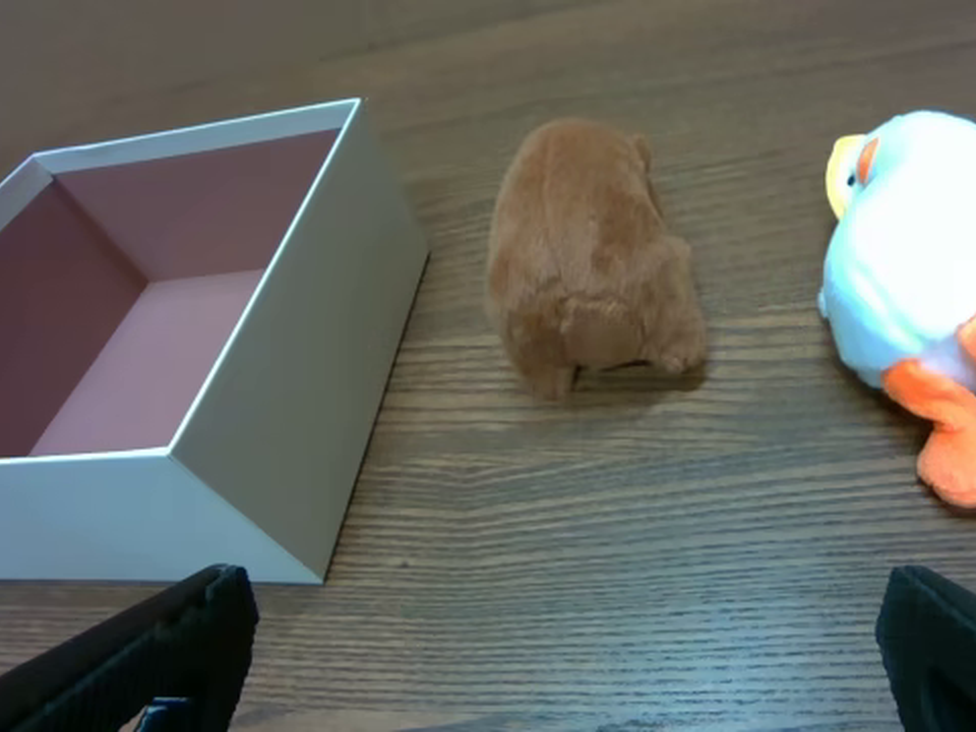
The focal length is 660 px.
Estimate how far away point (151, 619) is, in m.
0.08
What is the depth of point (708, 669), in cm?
20.1
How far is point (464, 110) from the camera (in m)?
0.47
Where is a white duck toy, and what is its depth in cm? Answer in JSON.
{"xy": [944, 301], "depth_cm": 20.8}
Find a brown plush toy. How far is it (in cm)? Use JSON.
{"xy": [592, 301], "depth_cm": 23.2}
